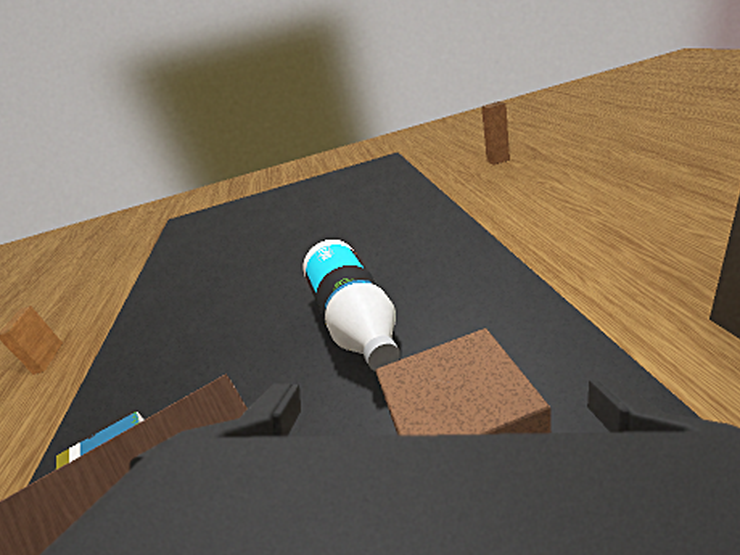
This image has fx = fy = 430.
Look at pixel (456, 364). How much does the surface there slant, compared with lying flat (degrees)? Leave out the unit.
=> 0
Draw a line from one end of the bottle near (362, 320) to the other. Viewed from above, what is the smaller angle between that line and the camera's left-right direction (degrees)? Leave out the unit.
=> 72
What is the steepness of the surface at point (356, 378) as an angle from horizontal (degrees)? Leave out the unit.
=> 0
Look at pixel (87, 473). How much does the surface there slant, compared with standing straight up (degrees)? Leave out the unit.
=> 47
